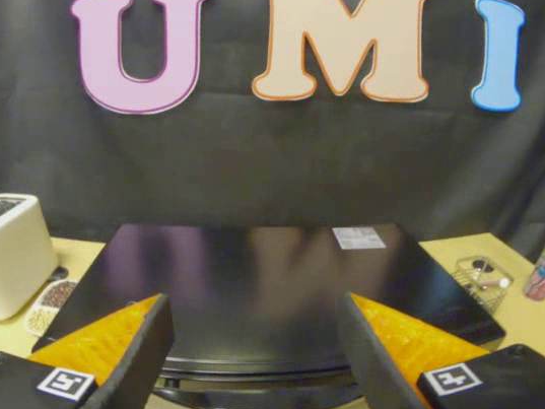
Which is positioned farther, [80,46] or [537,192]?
[537,192]

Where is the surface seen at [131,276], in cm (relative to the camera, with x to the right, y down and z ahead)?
(-11.7, 7.2, 25.7)

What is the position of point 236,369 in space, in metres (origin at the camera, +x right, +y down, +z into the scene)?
(-0.020, 0.114, 0.176)

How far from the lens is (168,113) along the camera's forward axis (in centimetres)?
57.5

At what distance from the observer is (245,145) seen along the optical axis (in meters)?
0.610

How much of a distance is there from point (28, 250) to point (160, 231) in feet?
0.990

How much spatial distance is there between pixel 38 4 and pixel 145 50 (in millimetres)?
322

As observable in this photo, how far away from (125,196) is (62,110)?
0.252 m

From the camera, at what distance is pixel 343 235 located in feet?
1.102

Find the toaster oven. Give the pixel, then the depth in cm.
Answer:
[254,281], 26.4 cm

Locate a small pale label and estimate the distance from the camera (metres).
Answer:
[358,237], 0.332 metres

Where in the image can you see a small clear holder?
[483,279]

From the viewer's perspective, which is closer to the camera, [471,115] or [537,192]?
[471,115]

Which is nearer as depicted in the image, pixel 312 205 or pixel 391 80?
pixel 391 80

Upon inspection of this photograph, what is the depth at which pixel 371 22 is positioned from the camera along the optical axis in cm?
50.1

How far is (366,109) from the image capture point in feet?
1.927

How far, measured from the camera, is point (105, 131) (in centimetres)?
58.7

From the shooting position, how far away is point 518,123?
617 millimetres

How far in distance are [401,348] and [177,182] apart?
59.8 cm

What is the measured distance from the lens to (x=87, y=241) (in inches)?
27.31
